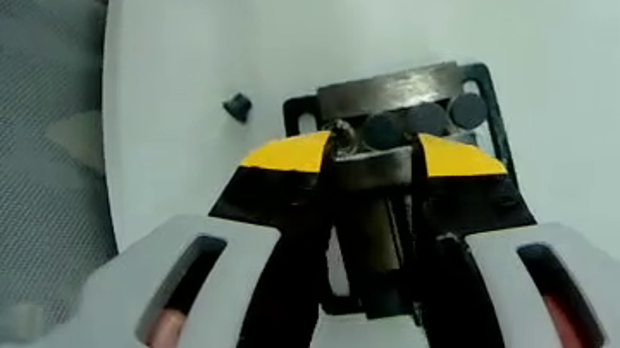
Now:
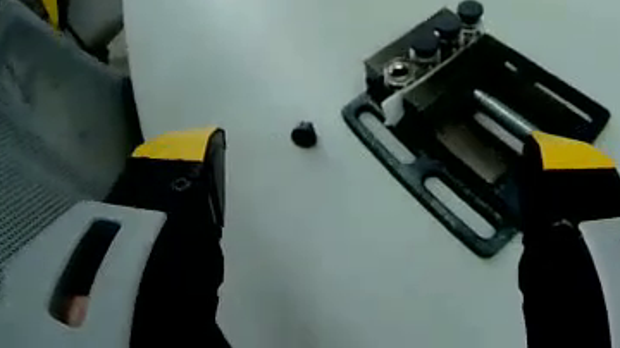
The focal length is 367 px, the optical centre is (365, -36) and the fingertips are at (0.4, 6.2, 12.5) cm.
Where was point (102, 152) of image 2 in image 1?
[68, 32]
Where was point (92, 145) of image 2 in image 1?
[65, 17]
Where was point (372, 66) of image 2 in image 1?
[323, 101]
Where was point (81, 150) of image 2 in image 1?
[55, 24]
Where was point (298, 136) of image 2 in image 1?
[231, 108]
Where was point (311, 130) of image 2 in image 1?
[247, 109]
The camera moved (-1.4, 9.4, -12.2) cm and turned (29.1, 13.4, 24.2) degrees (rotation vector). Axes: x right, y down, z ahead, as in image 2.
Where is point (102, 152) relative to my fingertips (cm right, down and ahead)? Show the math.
In image 1: (68, 32)
Lens distortion: too large to triangulate
Estimated depth ≈ 22.1 cm
Right of the camera ≈ -22.3 cm
Down from the camera ≈ 16.0 cm
Offset = (right, down, depth) - fingertips = (-22.3, 16.0, 22.1) - (0.4, 6.2, 12.5) = (-22.7, 9.8, 9.6) cm
Would the fingertips close on that exact spot? no
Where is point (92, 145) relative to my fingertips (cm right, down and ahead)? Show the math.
In image 1: (65, 17)
Lens distortion: too large to triangulate
Estimated depth ≈ 21.8 cm
Right of the camera ≈ -23.2 cm
Down from the camera ≈ 15.4 cm
Offset = (right, down, depth) - fingertips = (-23.2, 15.4, 21.8) - (0.4, 6.2, 12.5) = (-23.6, 9.2, 9.3) cm
Would the fingertips close on that exact spot? no
